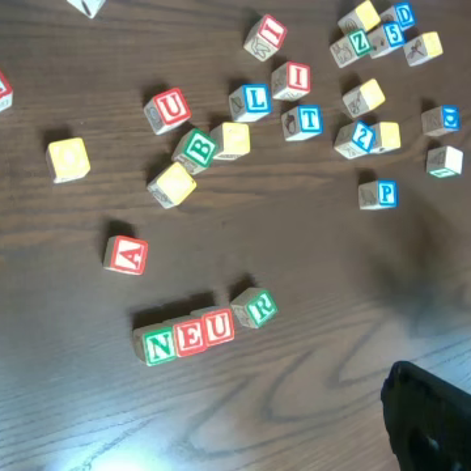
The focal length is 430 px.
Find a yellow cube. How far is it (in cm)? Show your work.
Location: (68, 161)
Endpoints: (62, 140), (72, 179)
Apparent span = √((72 - 62)² + (179 - 140)²) = 40 px
True span ≈ 3.4 cm
Distance = focal length · true span / apparent span = 430 · 3.4 / 40 = 36.5 cm
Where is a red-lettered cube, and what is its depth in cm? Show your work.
Location: (126, 254)
Endpoints: (106, 251), (145, 259)
Apparent span = √((145 - 106)² + (259 - 251)²) = 40 px
True span ≈ 3.6 cm
Distance = focal length · true span / apparent span = 430 · 3.6 / 40 = 38.7 cm
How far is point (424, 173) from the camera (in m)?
0.569
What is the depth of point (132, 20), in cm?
42.7
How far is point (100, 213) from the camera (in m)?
0.400
